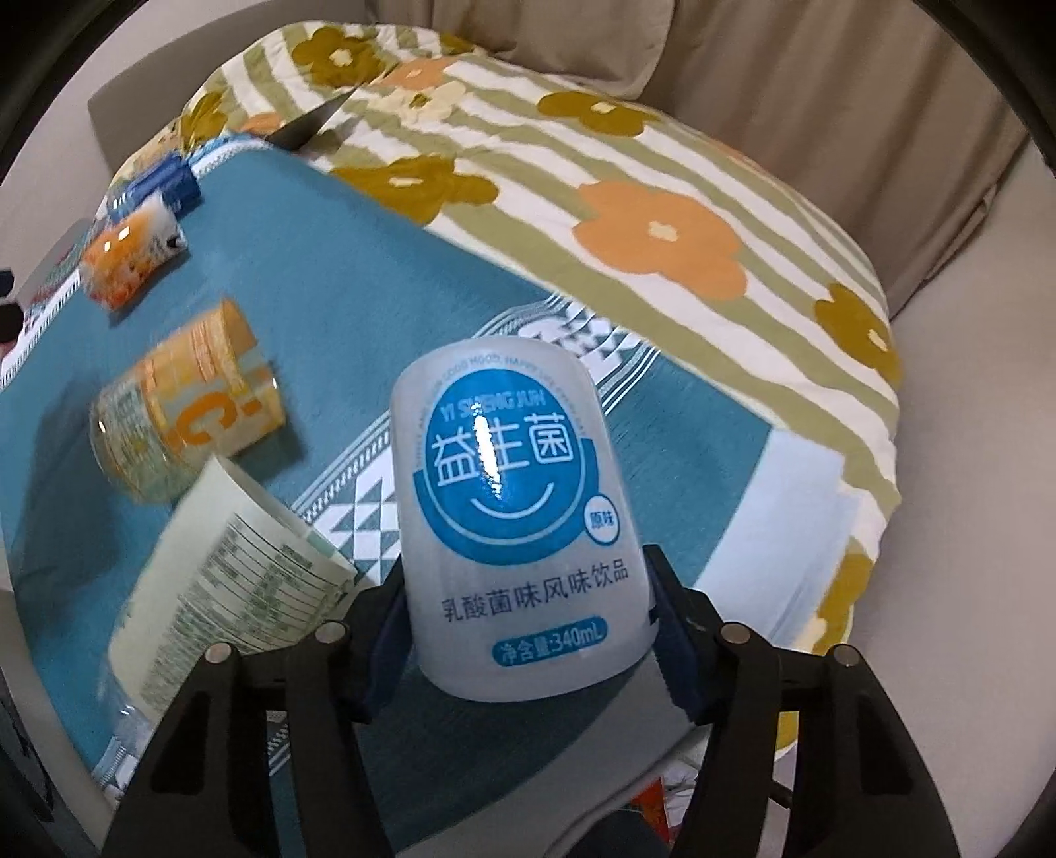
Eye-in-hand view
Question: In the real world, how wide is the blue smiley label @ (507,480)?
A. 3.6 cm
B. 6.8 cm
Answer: A

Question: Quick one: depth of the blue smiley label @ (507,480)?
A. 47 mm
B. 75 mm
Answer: B

